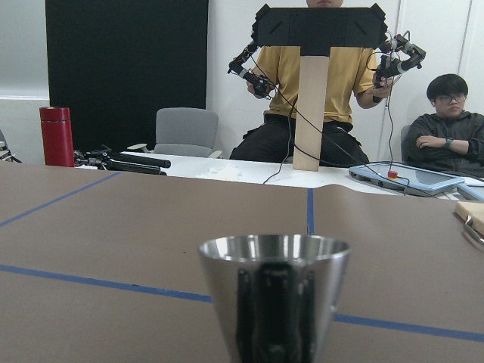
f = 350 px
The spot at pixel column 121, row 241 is 0.0 in above the table.
